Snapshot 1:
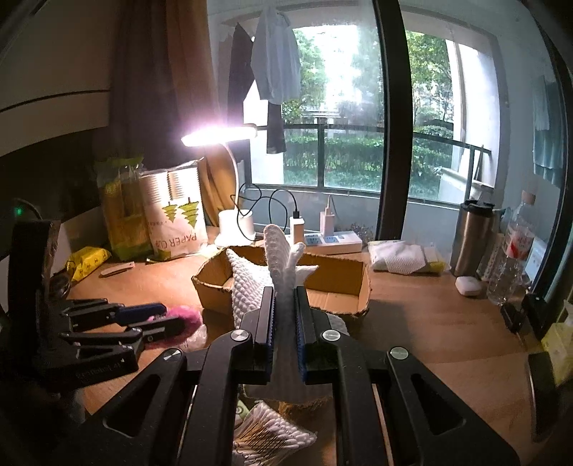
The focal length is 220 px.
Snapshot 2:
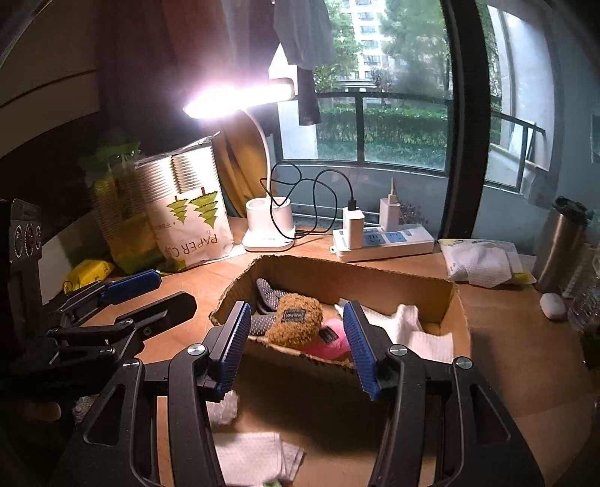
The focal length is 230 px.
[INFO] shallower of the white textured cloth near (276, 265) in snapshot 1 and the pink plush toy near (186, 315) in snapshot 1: white textured cloth
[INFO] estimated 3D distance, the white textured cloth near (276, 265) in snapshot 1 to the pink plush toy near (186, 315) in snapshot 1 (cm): 11.0
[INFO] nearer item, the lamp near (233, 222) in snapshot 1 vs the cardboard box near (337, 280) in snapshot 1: cardboard box
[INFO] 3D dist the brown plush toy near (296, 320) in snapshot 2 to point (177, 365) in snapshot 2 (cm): 16.4
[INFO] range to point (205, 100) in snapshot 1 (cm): 46.4
